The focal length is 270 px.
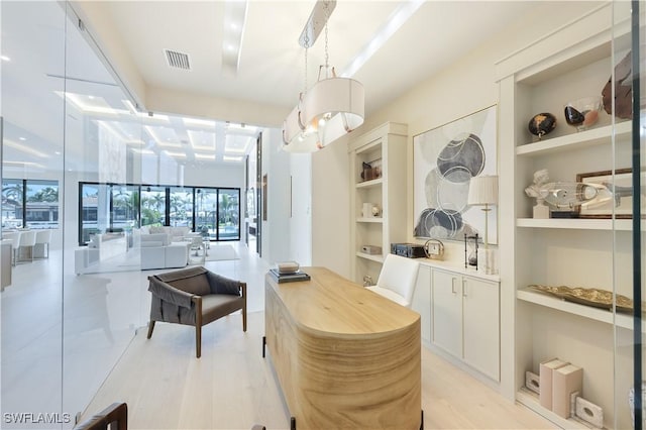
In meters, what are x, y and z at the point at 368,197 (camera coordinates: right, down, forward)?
(0.74, -0.29, 4.36)

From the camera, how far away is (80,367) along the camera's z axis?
195 cm

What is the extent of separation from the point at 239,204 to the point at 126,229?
1763 millimetres

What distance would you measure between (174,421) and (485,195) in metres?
2.88

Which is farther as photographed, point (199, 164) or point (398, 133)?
point (199, 164)

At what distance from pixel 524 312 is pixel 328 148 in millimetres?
3173

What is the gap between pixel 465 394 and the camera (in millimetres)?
2143

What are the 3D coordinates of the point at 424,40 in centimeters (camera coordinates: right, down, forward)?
(94, -161, 249)

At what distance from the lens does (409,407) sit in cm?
143

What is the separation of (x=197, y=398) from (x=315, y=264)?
7.48 ft

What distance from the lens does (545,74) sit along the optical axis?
200cm

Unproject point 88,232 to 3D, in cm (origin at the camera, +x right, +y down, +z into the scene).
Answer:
(-184, 14, 211)

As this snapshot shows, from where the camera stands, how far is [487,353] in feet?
7.35

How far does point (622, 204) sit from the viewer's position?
4.46 feet

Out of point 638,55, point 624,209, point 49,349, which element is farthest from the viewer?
point 49,349

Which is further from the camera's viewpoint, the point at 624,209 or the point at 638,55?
the point at 624,209

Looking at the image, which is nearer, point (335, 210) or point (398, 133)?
point (398, 133)

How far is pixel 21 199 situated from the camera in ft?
4.41

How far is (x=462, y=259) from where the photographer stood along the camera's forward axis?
281 cm

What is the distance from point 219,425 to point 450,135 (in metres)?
3.22

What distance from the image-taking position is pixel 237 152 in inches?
179

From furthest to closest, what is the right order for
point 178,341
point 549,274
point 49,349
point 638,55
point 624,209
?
1. point 178,341
2. point 549,274
3. point 49,349
4. point 624,209
5. point 638,55

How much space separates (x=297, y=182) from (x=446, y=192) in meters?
2.38
